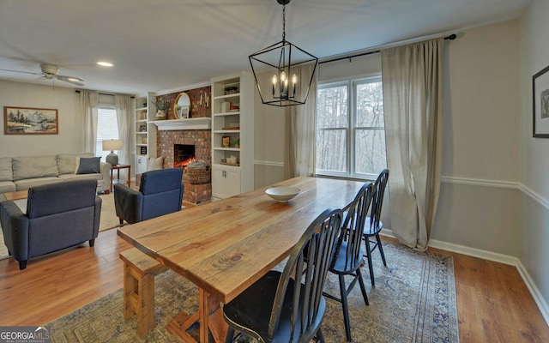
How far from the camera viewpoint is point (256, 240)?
1312mm

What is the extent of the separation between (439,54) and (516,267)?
2304 mm

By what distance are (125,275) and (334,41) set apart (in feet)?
10.4

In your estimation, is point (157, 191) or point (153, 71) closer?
point (157, 191)

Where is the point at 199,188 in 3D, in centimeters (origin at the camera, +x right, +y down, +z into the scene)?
(-147, 33, 502)

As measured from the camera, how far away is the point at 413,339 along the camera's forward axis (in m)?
1.65

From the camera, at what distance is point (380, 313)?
1.89m

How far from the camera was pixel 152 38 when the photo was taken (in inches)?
118

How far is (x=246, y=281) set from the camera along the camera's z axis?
38.2 inches

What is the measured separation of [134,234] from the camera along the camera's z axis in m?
1.35

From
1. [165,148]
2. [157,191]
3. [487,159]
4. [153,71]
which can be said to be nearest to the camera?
[487,159]

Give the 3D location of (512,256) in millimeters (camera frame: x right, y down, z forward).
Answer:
(2422, 869, 2607)

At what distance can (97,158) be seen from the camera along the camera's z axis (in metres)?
5.67

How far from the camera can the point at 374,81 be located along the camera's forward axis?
3.39 metres

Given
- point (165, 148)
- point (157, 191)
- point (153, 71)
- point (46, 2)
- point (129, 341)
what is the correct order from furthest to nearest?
point (165, 148)
point (153, 71)
point (157, 191)
point (46, 2)
point (129, 341)

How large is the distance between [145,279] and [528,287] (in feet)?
10.0

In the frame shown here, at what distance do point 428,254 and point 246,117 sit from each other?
11.0 ft

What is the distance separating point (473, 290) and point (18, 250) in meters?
4.16

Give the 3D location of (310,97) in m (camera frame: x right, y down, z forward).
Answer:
(0.52, -1.09, 3.75)

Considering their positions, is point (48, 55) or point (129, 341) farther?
point (48, 55)

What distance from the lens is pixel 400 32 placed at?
9.12 feet

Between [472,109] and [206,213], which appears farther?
[472,109]

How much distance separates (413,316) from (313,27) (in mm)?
2772
